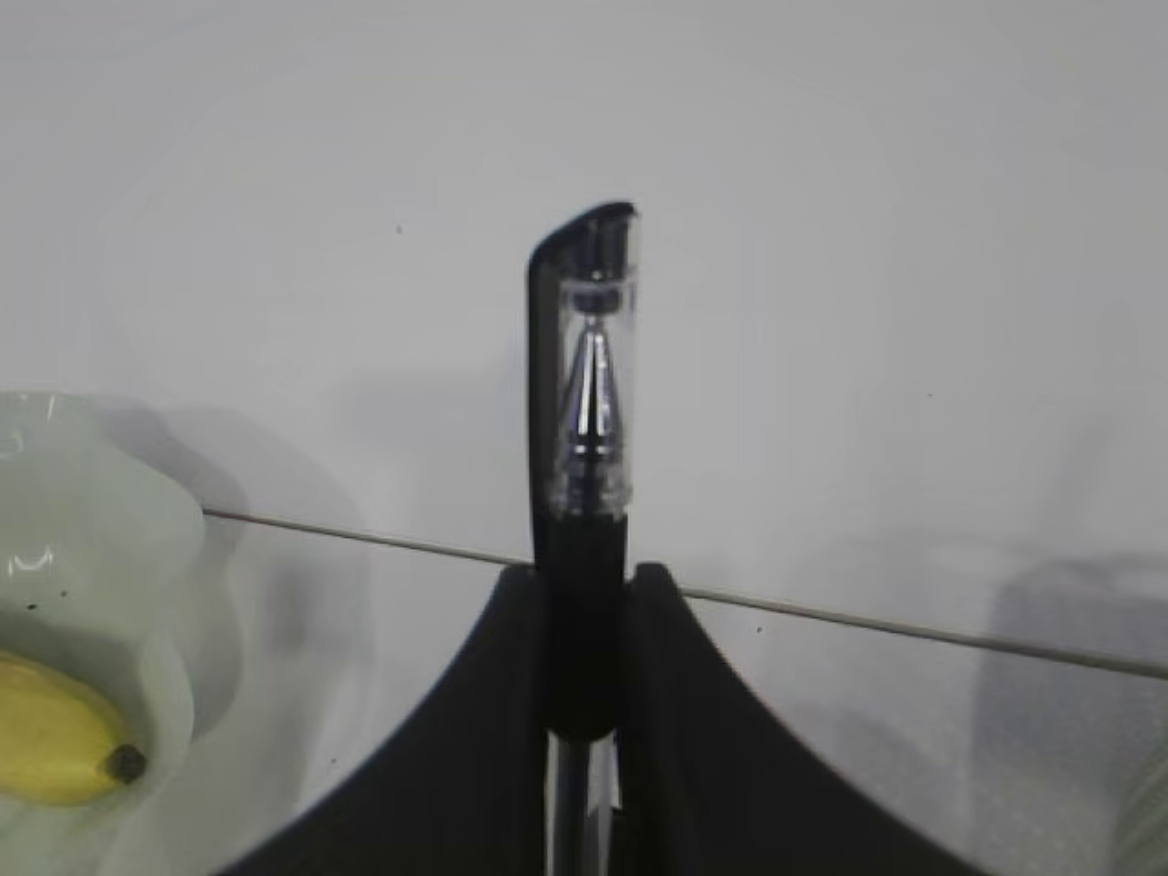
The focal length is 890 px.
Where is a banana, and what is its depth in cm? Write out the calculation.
Position in the image: (66, 749)
Opposite edges: (73, 679), (73, 805)
Size in the image = 805 − 679 = 126 px
True size ≈ 3.5 cm
Depth = focal length × true size ÷ size in the image = 890 × 3.5 ÷ 126 = 24.7 cm
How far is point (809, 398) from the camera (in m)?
0.376
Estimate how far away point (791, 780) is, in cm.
7.1
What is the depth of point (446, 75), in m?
0.522
